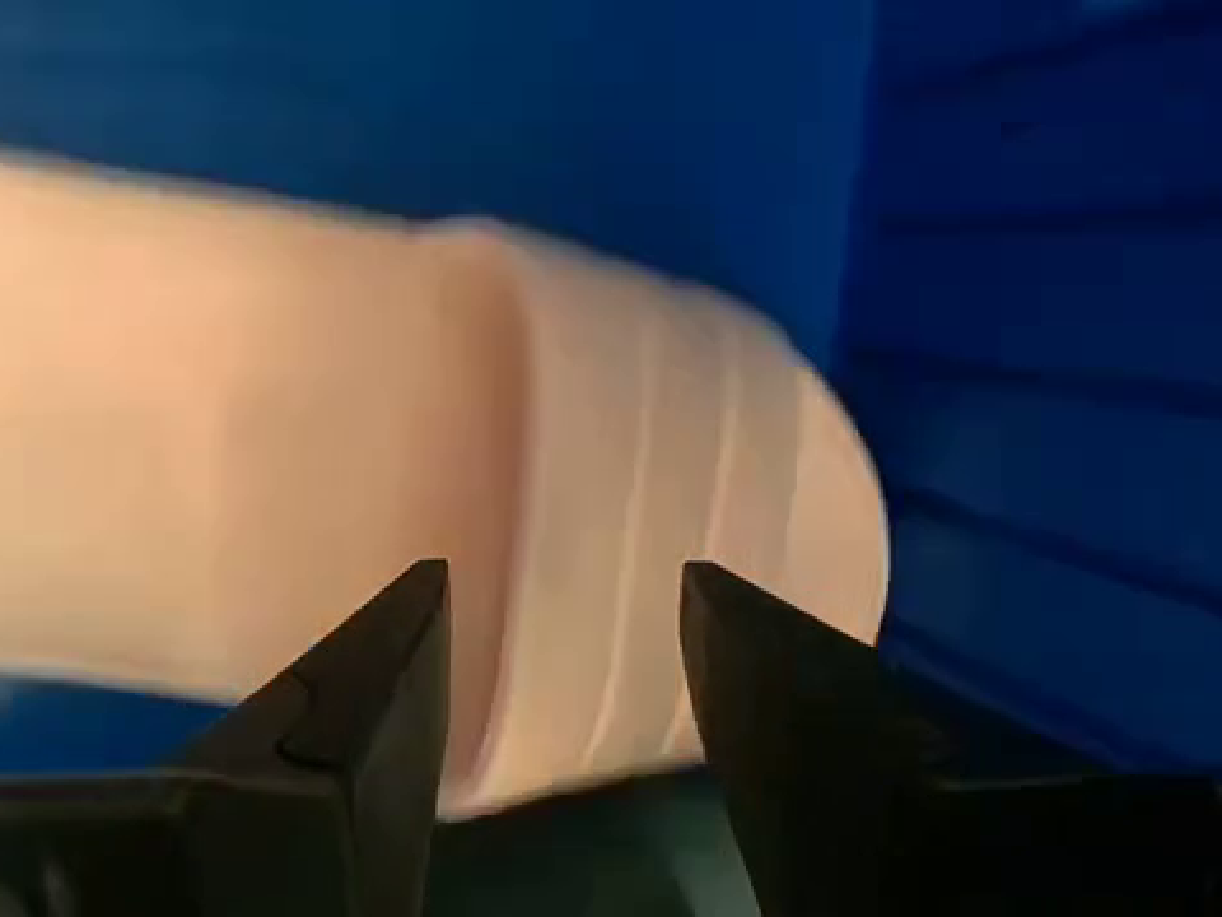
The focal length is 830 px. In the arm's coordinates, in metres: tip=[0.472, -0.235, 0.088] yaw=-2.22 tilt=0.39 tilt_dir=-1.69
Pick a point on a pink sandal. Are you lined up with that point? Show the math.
Pink sandal: at (563, 510)
Spot straight below the gripper: (535, 554)
Offset right in the picture ≈ 0.004 m
Offset up in the picture ≈ 0.006 m
Picture right, in the arm's axes = (cos(yaw), sin(yaw)) = (cos(-2.22), sin(-2.22)) = (-0.605, -0.797)
Picture up, in the arm's axes = (-sin(yaw), cos(yaw)) = (0.797, -0.605)
Move = offset right × picture right + offset up × picture up = 0.004 × (-0.605, -0.797) + 0.006 × (0.797, -0.605) = (0.002, -0.007) m
New position = tip + move = (0.472, -0.235) + (0.002, -0.007) = (0.474, -0.242) m
Length of the move = √(0.002² + (-0.007)²) = 0.007 m
Lined up (within 0.02 m)? 0.007 < 0.02, so yes
